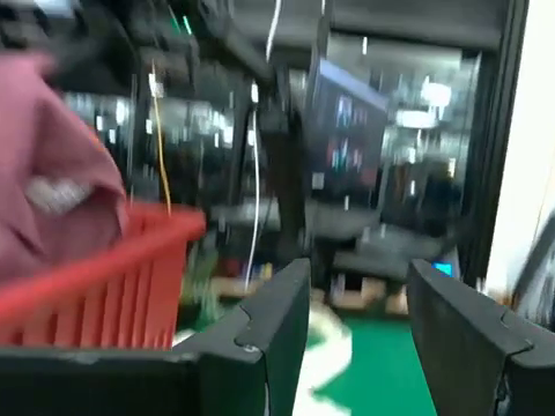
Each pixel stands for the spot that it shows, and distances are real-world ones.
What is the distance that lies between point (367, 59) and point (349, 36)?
9.76 inches

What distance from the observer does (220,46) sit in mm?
516

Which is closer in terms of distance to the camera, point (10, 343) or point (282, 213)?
point (10, 343)

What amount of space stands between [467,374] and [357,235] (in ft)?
3.701

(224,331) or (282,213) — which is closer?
(224,331)

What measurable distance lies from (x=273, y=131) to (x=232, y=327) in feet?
2.015

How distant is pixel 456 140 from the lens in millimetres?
3117

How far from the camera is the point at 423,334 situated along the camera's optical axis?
0.088m

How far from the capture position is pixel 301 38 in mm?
3094

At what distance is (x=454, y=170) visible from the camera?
3147 millimetres

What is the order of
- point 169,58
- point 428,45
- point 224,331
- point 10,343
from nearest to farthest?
point 224,331, point 10,343, point 169,58, point 428,45

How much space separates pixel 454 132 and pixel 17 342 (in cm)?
341.9

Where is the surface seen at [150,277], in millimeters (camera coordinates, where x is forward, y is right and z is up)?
(421, -136, -76)

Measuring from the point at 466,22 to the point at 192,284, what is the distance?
322.7 centimetres

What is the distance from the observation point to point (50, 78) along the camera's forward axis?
1.054 feet

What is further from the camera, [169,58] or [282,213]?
[282,213]

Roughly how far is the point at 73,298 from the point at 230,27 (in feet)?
1.321

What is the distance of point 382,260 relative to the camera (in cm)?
107.4

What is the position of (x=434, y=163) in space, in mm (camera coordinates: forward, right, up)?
(3176, 1381, 392)

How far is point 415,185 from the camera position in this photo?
3.227 m

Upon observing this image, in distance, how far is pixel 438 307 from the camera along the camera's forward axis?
3.10 inches

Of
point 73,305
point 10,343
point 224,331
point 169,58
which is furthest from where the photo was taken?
point 169,58

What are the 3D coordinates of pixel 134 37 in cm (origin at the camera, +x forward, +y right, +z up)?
(36.2, -13.2, 15.9)
